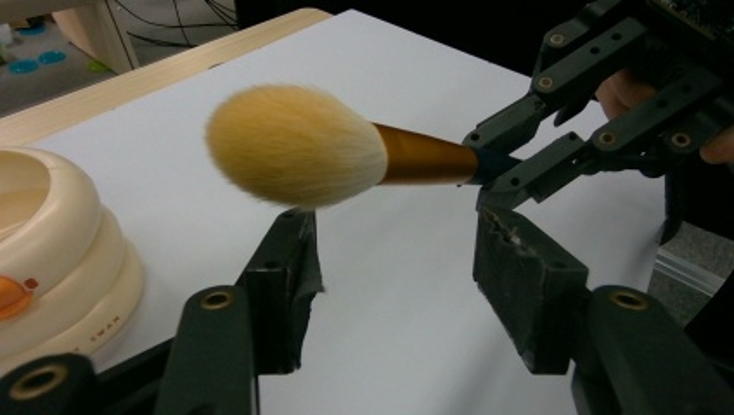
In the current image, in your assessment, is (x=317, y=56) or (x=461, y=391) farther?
(x=317, y=56)

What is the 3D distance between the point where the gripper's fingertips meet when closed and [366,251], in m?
0.184

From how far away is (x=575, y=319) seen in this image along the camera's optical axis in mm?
71

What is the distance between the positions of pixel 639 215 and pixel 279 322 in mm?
381

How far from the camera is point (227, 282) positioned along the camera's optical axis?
268 millimetres

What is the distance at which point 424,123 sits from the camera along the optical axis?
1.357 ft

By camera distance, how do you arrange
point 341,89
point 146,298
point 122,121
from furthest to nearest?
1. point 341,89
2. point 122,121
3. point 146,298

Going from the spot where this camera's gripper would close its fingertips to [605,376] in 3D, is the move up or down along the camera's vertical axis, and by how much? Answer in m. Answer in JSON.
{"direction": "down", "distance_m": 0.021}

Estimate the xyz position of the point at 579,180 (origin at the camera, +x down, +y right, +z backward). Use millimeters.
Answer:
(-27, 209, -369)

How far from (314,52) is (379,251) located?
1.086ft

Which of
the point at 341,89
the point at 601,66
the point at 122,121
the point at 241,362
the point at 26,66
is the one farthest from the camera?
the point at 26,66

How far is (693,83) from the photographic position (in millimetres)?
132

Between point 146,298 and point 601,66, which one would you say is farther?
point 146,298

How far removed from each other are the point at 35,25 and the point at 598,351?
8.742 ft

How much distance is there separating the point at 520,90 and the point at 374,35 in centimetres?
22.5

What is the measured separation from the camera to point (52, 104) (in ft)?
1.390

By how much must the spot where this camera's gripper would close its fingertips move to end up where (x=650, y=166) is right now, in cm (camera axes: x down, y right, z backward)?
(-2.2, 9.1, -1.9)

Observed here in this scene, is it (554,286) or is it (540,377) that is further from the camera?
(540,377)

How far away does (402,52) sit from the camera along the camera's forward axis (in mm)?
521

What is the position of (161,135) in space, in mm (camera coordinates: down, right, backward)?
(-72, -203, -370)

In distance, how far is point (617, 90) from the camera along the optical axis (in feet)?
0.571

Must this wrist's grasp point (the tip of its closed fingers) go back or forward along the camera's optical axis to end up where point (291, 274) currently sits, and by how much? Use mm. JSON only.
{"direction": "back", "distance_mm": 39}

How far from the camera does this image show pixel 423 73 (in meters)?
0.486

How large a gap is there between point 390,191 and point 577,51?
0.208 m

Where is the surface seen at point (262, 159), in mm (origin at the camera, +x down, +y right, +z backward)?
(-9, -19, -67)

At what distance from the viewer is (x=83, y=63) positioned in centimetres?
169.8

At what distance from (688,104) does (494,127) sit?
65mm
